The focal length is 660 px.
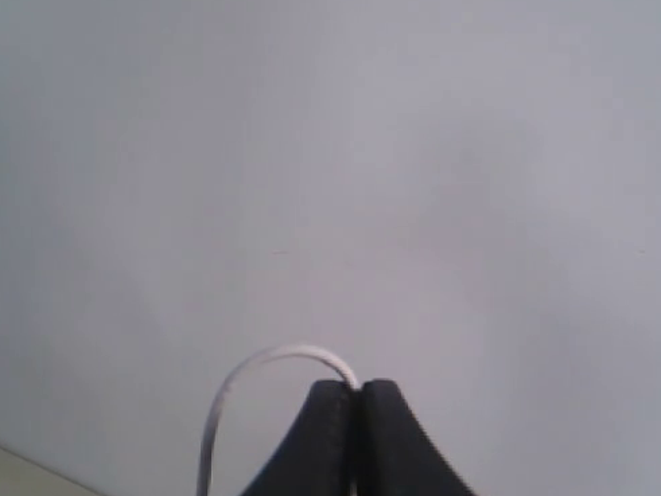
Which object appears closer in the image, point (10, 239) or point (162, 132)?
point (162, 132)

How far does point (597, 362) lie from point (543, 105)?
0.618 feet

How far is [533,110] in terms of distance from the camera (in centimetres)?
44.9

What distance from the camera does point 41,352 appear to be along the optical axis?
2.692ft

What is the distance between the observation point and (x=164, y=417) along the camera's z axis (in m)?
0.74

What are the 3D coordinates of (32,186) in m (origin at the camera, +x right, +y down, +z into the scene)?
(-0.324, -0.068, 0.739)

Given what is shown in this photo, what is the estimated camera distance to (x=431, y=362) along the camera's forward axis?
0.55m

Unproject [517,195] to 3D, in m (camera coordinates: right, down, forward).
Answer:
(0.134, -0.038, 0.471)

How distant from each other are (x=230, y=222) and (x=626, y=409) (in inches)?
14.27

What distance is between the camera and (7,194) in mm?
765

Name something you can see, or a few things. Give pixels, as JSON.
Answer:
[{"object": "cable", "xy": [206, 453]}]

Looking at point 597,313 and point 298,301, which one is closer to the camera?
point 597,313

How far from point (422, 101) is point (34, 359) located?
603 mm

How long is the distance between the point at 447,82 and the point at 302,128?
0.429 ft

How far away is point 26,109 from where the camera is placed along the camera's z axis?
0.71m

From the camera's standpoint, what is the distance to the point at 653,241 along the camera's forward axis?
17.10 inches

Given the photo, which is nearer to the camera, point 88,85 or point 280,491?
point 280,491

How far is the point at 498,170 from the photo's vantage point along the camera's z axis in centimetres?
47.2
